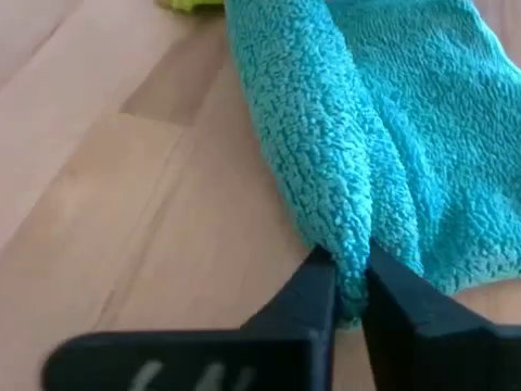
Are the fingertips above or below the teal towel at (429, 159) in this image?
below
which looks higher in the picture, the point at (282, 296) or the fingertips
the fingertips
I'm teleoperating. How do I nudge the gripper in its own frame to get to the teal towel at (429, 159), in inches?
right 1.3in, then up 1.0in, then forward 1.0in
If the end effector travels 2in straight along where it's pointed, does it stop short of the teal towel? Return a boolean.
false
